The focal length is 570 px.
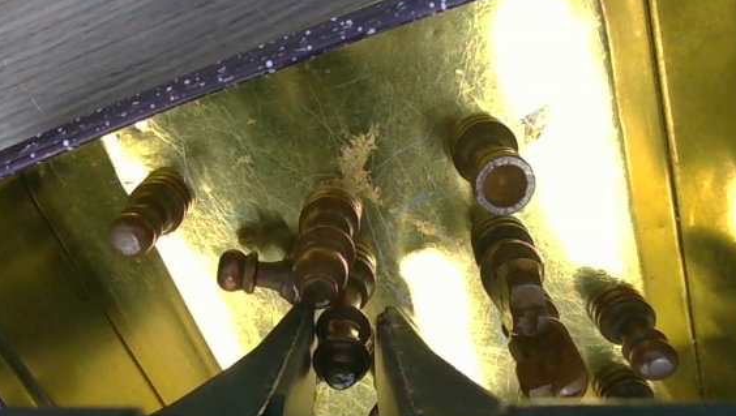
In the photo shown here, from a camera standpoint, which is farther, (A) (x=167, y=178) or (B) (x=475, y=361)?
(B) (x=475, y=361)

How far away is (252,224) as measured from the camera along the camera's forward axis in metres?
0.162

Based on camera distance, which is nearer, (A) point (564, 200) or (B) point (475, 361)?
(A) point (564, 200)

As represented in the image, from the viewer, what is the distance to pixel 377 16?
3.75 inches

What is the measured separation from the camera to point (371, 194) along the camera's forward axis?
15.8cm

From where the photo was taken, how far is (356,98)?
0.148 m

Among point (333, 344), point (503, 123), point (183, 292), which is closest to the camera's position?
point (333, 344)

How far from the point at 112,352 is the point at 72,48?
0.291ft

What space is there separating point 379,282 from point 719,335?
9.6 centimetres

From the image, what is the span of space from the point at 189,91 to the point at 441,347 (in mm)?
116

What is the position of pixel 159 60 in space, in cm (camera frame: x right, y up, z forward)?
(-5.5, 3.9, 14.9)

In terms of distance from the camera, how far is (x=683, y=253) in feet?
0.534

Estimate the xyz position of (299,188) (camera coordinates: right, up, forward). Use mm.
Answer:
(-19, 5, 158)

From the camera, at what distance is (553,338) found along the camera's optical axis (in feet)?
0.475

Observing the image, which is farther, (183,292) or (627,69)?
(183,292)

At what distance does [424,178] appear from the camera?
0.156m

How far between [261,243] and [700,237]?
0.120m

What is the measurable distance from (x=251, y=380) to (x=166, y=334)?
0.333 ft

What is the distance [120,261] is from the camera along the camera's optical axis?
6.59 inches

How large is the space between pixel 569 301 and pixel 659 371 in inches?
1.32

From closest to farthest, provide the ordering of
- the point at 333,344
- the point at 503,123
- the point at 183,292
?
the point at 333,344 → the point at 503,123 → the point at 183,292

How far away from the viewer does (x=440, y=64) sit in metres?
0.144

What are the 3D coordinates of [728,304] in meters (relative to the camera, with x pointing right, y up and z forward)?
(0.091, -0.024, 0.142)
